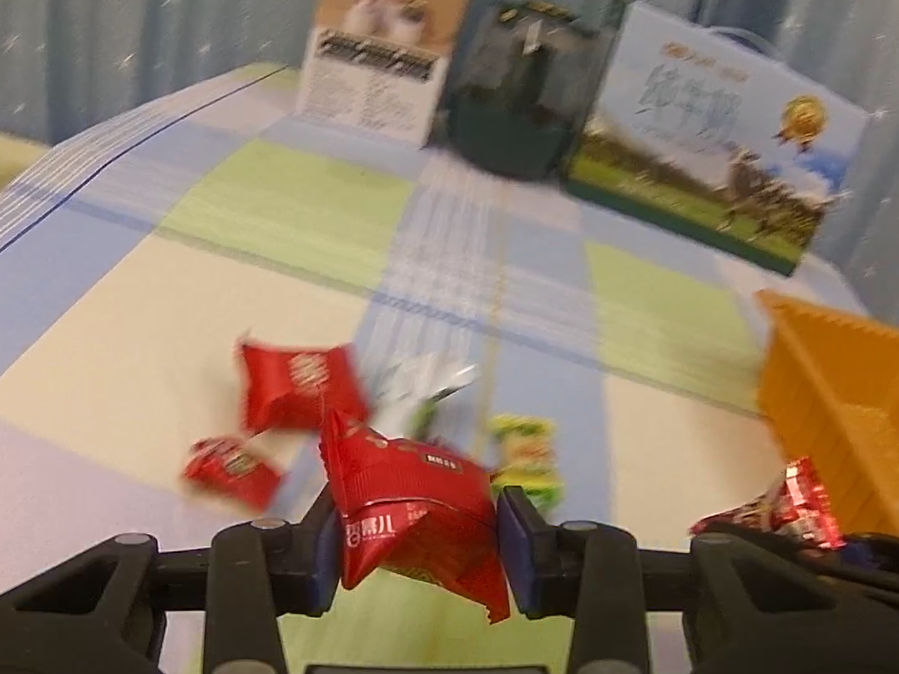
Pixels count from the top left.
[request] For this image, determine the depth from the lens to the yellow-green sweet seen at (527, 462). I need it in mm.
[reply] 284mm.
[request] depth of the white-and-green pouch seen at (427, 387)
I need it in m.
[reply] Somewhere near 0.285m.
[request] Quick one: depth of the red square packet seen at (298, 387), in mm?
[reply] About 263mm.
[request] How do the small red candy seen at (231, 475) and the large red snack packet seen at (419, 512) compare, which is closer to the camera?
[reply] The large red snack packet is closest.
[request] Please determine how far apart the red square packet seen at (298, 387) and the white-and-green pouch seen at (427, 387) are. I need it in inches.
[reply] I'd say 2.3in.
